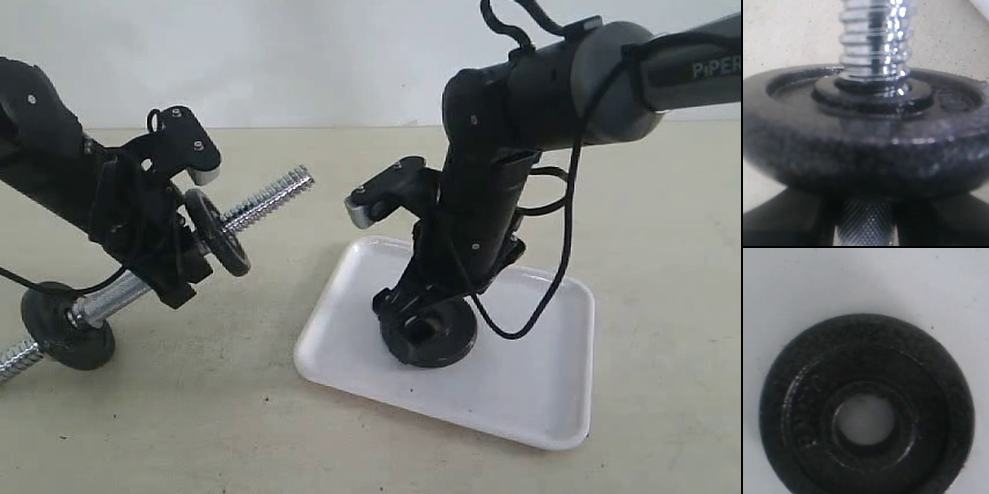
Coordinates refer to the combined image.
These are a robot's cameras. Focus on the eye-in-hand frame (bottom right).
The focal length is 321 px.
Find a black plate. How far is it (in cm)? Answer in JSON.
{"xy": [931, 391], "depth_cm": 13.6}
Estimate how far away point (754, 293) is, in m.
0.140
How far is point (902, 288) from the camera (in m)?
0.141
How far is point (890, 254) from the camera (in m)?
0.138
